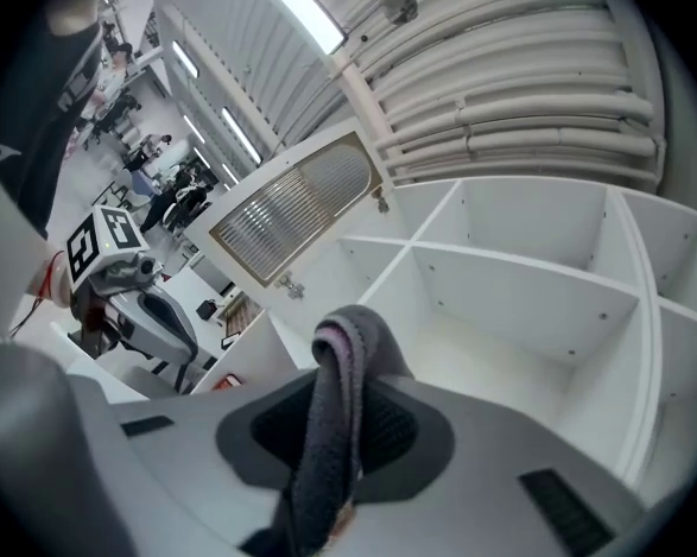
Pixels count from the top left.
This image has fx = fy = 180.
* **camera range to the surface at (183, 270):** 137.3 cm
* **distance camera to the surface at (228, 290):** 215.6 cm
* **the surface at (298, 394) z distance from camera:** 7.9 cm
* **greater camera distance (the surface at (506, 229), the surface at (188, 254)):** the surface at (188, 254)
